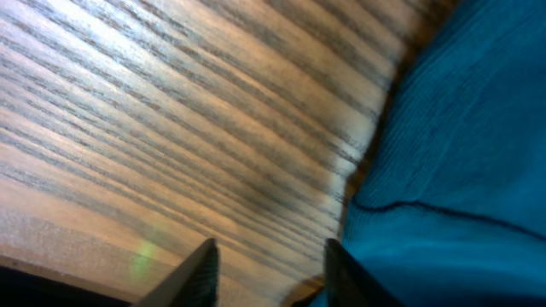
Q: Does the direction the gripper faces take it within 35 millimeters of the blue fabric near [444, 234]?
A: No.
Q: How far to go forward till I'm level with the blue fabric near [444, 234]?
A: 1.0 centimeters.
